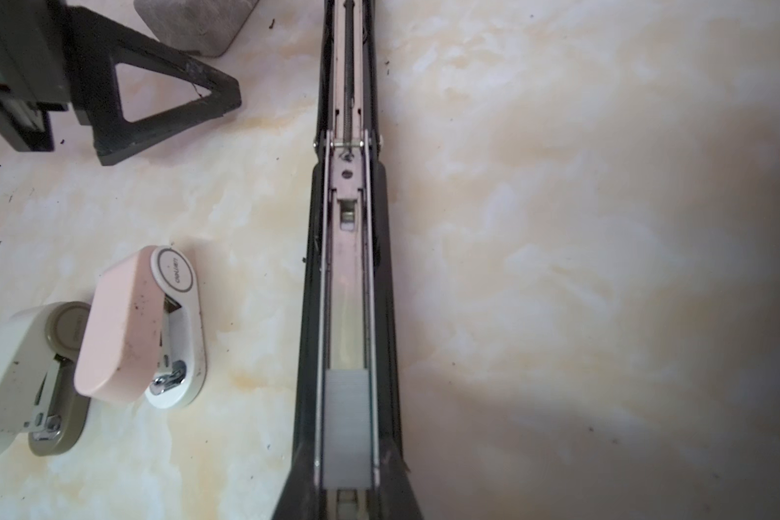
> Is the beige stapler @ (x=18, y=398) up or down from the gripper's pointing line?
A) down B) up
A
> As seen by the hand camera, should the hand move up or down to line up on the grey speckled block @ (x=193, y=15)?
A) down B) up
B
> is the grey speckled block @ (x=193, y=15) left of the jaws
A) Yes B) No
A
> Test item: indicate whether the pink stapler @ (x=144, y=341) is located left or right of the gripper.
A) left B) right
A
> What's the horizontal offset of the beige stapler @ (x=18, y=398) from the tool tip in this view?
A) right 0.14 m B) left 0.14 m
B
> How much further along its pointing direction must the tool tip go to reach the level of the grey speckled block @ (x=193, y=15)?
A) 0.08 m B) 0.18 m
B
